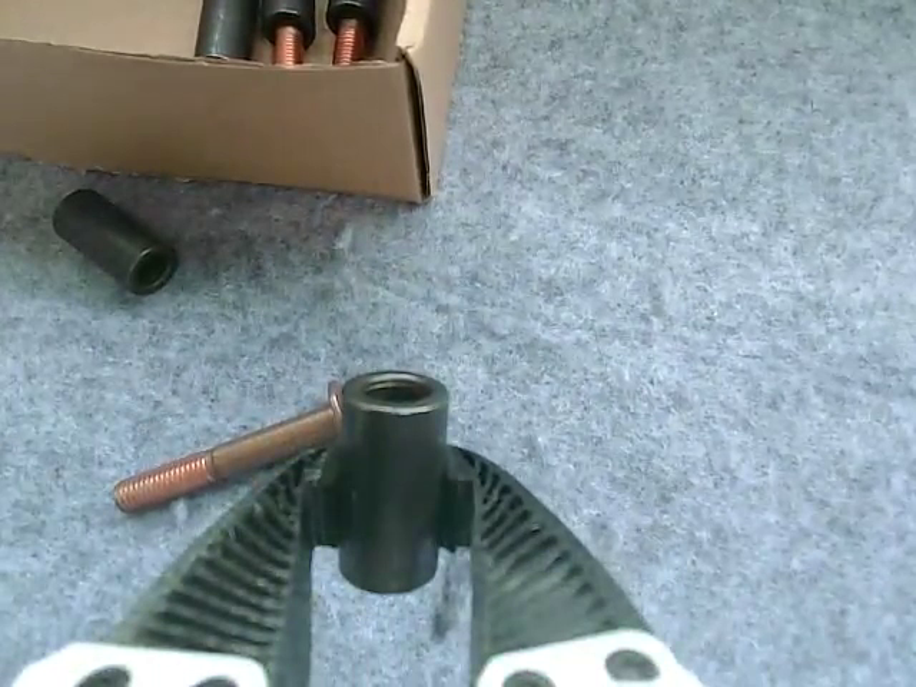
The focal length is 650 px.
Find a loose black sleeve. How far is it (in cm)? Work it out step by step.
Position in the image: (118, 244)
Endpoints: (95, 264), (134, 217)
Apparent size = √((134 − 95)² + (264 − 217)²) = 61 px
Actual size ≈ 1.8 cm
Distance from the camera = focal length × actual size / apparent size = 650 × 1.8 / 61 = 19.2 cm
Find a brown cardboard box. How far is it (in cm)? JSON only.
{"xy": [215, 109], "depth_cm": 16.9}
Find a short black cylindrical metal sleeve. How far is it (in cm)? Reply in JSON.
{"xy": [388, 430], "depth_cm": 10.8}
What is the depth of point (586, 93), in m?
0.221
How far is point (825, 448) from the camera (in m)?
0.184
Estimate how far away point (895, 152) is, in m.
0.211
